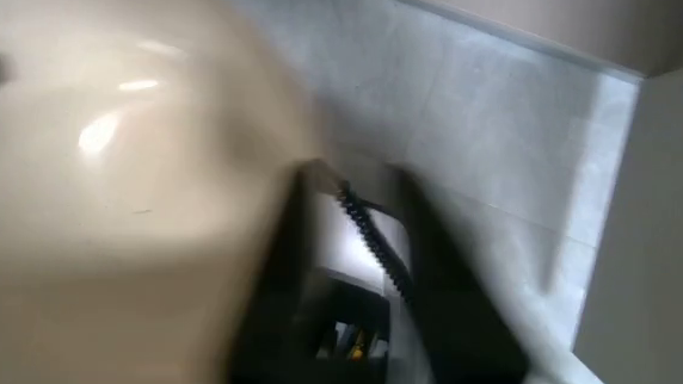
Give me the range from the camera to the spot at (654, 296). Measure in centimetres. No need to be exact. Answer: around 45 centimetres
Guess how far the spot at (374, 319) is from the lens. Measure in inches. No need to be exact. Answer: around 19 inches
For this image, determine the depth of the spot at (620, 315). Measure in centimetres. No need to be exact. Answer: around 50 centimetres
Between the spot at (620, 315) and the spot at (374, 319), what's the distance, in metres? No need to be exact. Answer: around 0.30 metres
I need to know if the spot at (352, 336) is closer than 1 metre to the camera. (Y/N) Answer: Y
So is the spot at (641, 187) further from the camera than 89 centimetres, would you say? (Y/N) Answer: N
